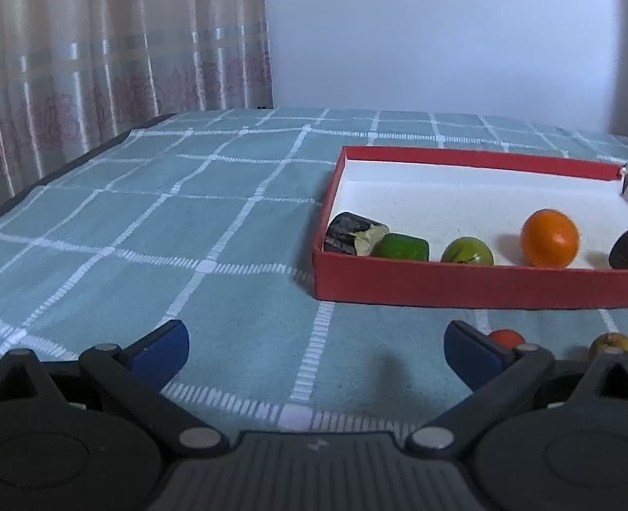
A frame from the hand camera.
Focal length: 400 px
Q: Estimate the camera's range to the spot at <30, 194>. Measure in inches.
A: 15.3
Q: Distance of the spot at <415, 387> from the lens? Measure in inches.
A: 7.0
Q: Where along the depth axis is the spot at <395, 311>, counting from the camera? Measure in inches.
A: 8.8
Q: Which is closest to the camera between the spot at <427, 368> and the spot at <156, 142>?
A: spot at <427, 368>
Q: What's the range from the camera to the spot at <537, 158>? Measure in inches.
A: 13.5
